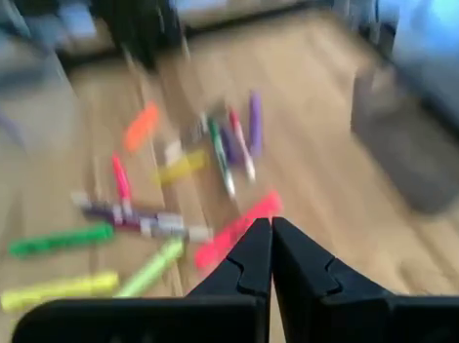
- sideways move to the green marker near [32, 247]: left by 10.2 inches
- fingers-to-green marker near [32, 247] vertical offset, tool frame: down by 6.0 inches
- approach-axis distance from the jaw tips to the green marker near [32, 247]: 8.6 inches
